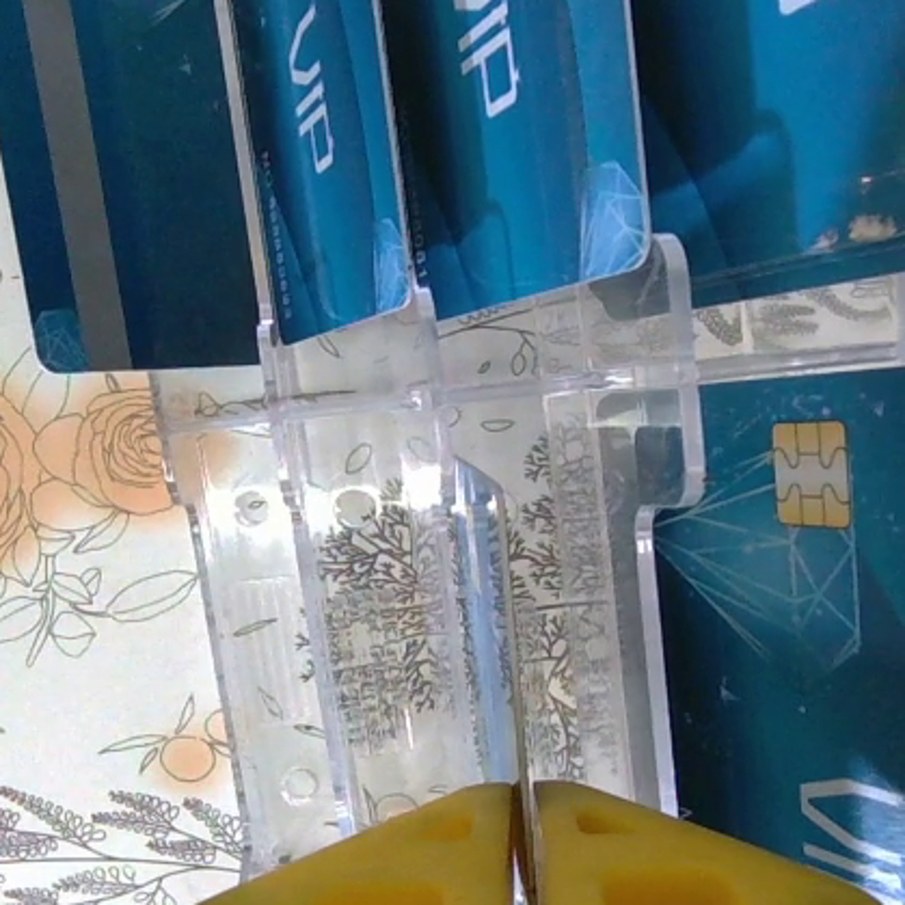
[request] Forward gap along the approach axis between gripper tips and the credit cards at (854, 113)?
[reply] 1.1 cm
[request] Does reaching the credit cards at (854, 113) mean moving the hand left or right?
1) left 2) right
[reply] 2
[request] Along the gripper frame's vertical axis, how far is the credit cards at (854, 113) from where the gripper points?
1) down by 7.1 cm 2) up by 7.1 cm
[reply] 2
